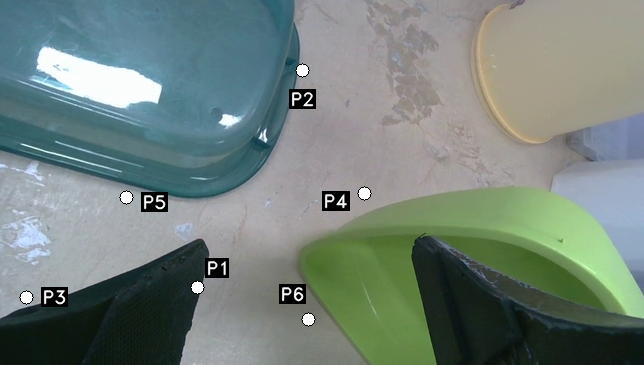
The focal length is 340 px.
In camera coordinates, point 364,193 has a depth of forty-one centimetres.
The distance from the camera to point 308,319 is thirty-six centimetres.
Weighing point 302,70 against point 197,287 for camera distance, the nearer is point 197,287.
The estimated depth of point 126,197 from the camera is thirty centimetres.
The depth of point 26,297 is twenty-seven centimetres.
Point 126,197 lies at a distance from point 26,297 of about ten centimetres.
